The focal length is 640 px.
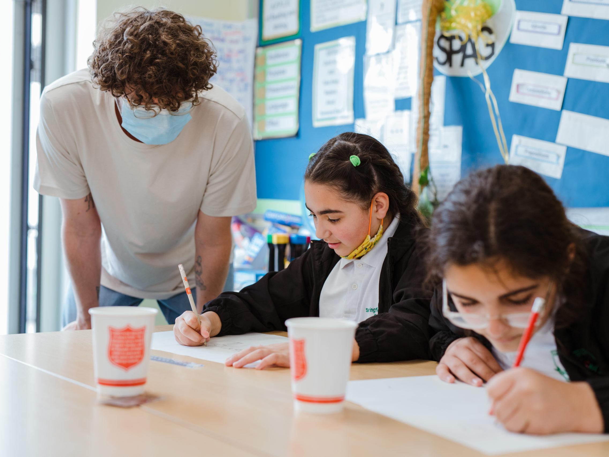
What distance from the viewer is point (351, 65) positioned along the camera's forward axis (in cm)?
263

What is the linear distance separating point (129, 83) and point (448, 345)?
0.93 metres

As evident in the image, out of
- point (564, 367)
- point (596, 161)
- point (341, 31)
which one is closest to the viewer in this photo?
point (564, 367)

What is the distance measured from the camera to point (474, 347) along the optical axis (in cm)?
105

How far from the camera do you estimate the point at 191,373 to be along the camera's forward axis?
1.03m

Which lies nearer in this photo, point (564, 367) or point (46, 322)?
point (564, 367)

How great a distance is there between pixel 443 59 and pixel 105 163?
1184mm

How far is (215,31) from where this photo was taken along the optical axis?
3.03 metres

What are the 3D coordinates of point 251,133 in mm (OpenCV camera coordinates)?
(-252, -456, 3072)

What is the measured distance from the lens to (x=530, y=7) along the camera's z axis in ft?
6.39

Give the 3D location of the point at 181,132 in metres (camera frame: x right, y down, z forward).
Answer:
(-0.34, -0.26, 1.76)

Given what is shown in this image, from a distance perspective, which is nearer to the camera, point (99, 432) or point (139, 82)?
point (99, 432)

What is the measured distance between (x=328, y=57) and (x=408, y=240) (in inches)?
59.0

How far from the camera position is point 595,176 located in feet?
5.93

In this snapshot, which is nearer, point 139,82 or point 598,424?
point 598,424

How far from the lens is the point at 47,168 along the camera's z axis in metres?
1.72

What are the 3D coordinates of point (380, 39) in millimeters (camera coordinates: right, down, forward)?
(299, -738, 2491)

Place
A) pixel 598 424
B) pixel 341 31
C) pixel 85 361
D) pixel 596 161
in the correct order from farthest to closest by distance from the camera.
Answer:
pixel 341 31
pixel 596 161
pixel 85 361
pixel 598 424

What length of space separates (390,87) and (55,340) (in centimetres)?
160

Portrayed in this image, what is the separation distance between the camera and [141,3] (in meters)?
2.83

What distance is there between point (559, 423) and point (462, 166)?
153 cm

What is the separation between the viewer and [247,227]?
3.00m

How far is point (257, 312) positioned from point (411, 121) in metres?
1.16
